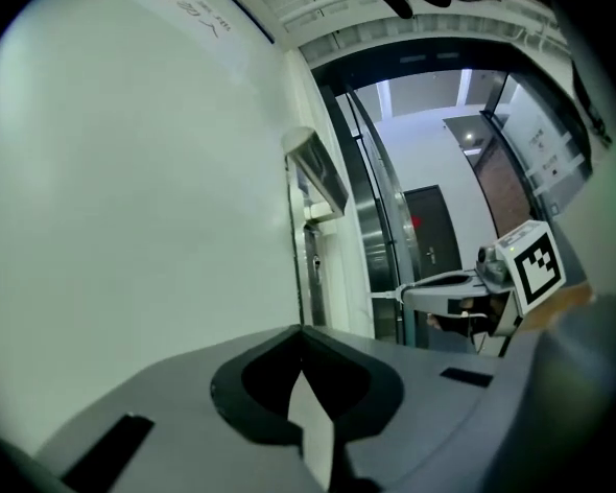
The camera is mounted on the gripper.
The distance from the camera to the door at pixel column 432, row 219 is 2.544 m.
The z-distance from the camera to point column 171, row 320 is 0.061 m.
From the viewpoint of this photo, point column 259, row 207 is 0.144 m away.
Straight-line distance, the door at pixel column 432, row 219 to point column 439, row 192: 0.583 m.
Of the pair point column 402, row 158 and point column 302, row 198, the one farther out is point column 402, row 158.
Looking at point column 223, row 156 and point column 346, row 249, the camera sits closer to point column 223, row 156.
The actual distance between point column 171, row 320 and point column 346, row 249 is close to 0.250 m.
